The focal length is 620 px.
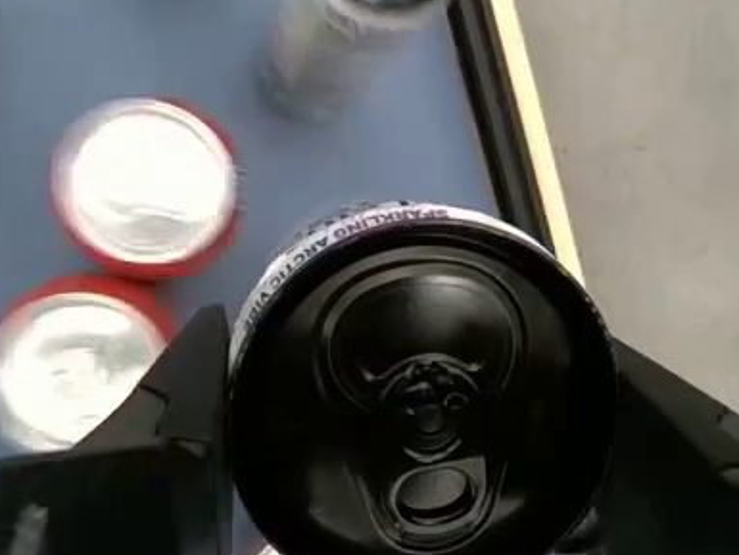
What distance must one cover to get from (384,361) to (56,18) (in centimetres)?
30.5

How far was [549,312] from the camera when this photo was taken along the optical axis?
0.086 meters

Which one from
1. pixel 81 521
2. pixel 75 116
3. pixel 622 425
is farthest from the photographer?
pixel 75 116

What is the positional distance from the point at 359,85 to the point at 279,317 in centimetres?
20.1

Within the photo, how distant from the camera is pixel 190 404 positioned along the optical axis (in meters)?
0.069

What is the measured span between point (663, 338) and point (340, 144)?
1.210 m

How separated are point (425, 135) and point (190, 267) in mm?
196

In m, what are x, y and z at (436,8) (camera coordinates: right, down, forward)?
(0.022, -0.089, 0.199)

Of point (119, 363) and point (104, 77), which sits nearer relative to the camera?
point (119, 363)

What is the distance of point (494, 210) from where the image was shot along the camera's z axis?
370 mm

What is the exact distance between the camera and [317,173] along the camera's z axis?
343 millimetres

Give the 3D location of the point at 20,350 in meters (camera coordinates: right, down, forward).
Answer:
(-0.107, 0.022, 0.189)

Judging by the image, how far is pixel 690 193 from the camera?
136.0cm

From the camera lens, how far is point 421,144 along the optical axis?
14.09 inches

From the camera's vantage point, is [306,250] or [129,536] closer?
[129,536]

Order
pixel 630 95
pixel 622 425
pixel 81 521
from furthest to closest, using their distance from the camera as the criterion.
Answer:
pixel 630 95
pixel 622 425
pixel 81 521

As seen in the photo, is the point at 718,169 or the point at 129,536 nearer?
the point at 129,536

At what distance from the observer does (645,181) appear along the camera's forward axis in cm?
132.6

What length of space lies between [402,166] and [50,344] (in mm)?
219

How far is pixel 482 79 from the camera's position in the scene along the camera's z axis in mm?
355

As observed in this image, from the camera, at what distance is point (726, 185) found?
1.391 m

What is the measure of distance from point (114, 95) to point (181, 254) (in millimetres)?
156

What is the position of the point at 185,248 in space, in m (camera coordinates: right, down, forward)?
(-0.060, -0.010, 0.201)
